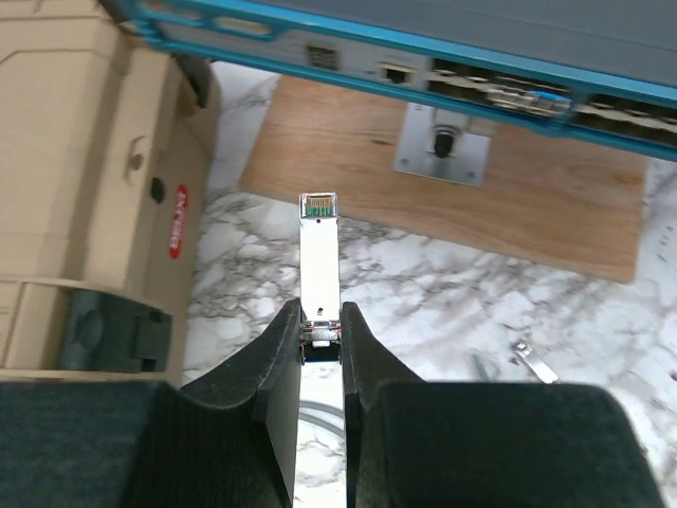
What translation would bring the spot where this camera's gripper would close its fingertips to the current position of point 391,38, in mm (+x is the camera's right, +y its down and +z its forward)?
(27, -107, 15)

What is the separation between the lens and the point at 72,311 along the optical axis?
10.18 inches

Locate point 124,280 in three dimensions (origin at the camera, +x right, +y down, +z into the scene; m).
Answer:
(-0.151, 0.015, 0.286)

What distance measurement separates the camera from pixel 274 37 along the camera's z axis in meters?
0.184

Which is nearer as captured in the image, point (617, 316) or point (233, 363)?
point (233, 363)

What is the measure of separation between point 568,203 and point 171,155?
0.414 metres

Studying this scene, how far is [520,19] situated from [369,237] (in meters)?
0.316

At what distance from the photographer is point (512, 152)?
0.467 meters

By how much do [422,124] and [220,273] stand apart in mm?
291

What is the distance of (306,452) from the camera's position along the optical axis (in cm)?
41.2

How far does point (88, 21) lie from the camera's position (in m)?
0.306

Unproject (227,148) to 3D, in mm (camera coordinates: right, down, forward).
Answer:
(-142, -138, 516)

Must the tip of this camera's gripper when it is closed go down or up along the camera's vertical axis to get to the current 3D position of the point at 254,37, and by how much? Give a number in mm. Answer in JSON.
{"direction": "up", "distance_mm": 119}

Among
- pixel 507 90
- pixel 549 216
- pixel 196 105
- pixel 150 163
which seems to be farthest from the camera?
pixel 549 216

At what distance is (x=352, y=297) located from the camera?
0.451 meters

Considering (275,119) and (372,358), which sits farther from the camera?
(275,119)

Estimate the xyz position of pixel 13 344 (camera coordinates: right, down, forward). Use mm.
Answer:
(-194, 50, 242)

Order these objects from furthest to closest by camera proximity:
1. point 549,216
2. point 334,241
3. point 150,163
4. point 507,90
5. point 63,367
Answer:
point 549,216 → point 150,163 → point 63,367 → point 507,90 → point 334,241

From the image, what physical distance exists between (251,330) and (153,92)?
249mm

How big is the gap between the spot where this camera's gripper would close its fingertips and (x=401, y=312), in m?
0.304

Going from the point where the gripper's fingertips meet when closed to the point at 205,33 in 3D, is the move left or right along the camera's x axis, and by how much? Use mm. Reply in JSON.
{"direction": "left", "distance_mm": 58}

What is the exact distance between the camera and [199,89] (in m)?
0.398

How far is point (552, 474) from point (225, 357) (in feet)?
1.469

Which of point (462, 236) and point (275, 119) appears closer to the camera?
point (462, 236)

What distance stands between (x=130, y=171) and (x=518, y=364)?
39.4 cm

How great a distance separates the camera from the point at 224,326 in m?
0.455

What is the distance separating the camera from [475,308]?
17.19 inches
